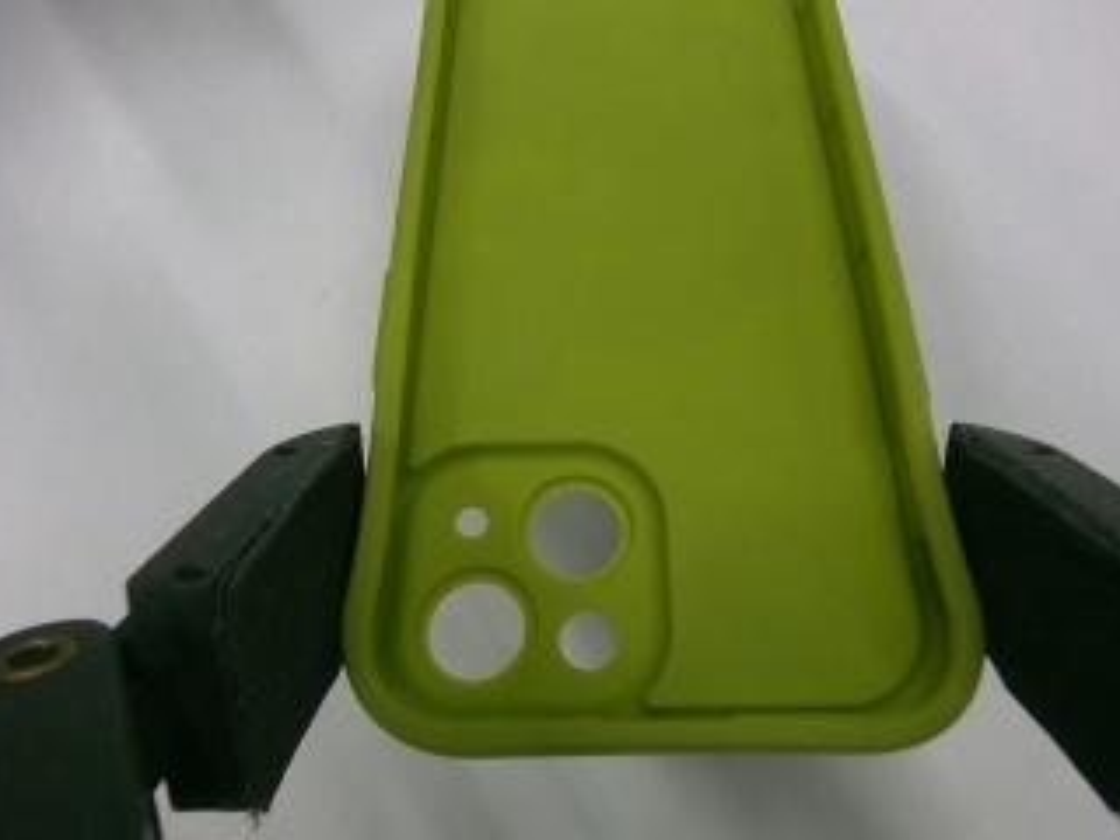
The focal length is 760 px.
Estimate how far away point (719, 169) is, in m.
0.118
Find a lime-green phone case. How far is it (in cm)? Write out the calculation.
Position in the image: (645, 344)
Edge pixels: (376, 376), (922, 376)
Size in the image = 922 - 376 = 546 px
True size ≈ 6.6 cm
Depth = focal length * true size / size in the image = 760 * 6.6 / 546 = 9.2 cm
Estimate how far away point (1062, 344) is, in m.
0.168
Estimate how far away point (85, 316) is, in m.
0.172
